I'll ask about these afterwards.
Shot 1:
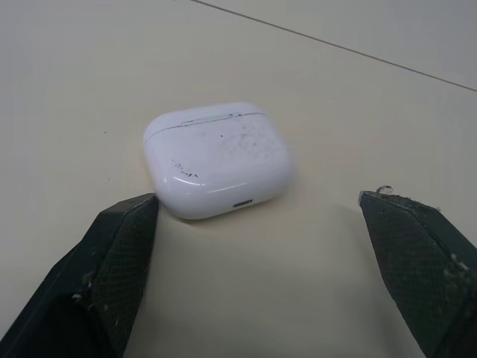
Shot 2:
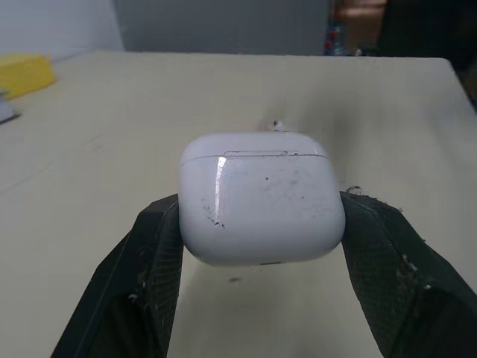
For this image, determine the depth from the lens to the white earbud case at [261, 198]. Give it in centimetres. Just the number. 8.2
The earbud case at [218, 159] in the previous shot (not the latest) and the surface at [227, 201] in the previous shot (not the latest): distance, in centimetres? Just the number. 1.4
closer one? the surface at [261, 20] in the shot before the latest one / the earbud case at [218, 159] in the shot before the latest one earbud case at [218, 159] in the shot before the latest one
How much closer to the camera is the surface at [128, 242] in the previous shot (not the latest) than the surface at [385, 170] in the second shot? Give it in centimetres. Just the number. 16.5
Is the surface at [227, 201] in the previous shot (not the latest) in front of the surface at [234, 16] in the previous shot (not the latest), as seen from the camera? yes
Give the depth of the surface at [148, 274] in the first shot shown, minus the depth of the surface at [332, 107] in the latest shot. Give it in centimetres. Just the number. -25.4
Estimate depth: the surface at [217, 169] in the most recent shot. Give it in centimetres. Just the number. 8.7
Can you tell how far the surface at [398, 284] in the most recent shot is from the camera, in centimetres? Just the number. 6.3
